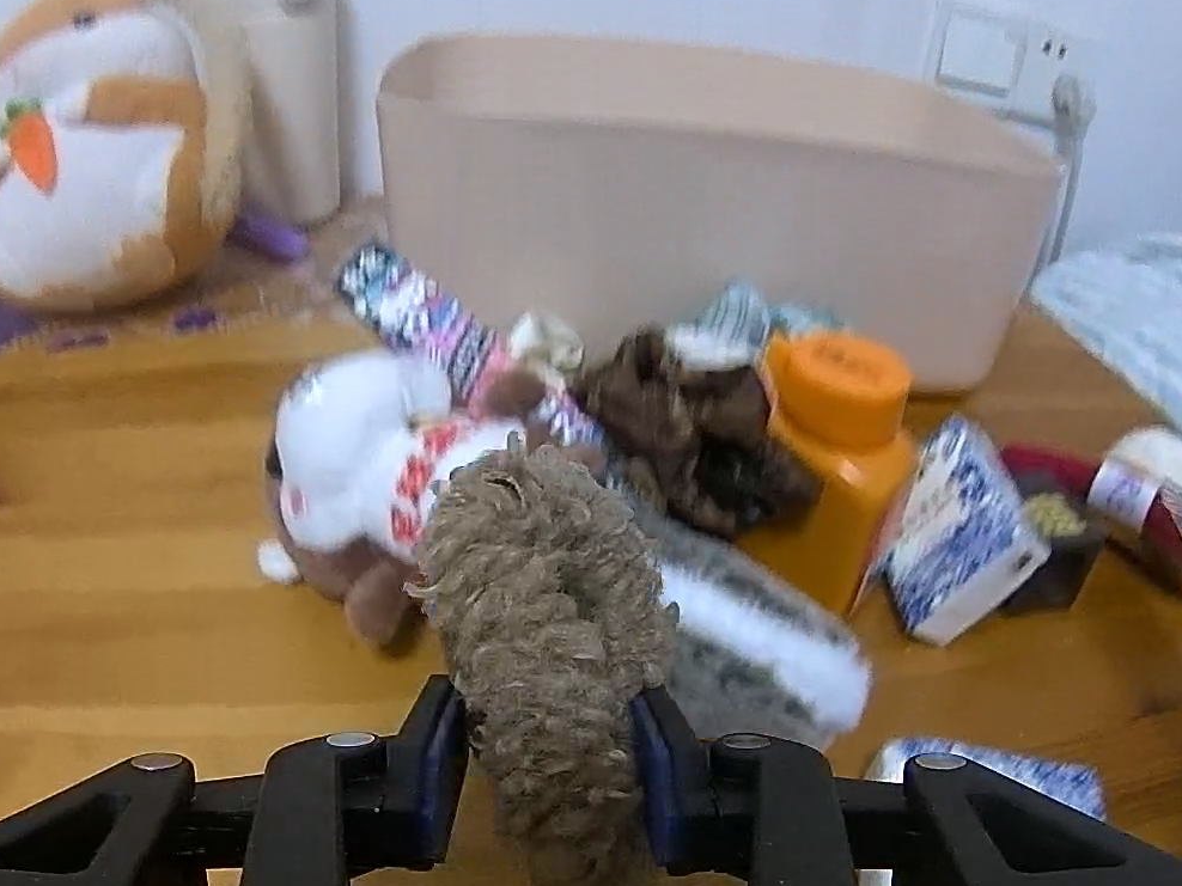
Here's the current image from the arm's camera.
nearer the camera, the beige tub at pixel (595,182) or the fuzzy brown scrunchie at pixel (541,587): the fuzzy brown scrunchie
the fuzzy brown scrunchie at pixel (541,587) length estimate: 70 mm
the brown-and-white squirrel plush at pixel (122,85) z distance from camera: 356 mm
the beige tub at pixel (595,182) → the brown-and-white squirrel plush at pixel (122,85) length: 236 mm
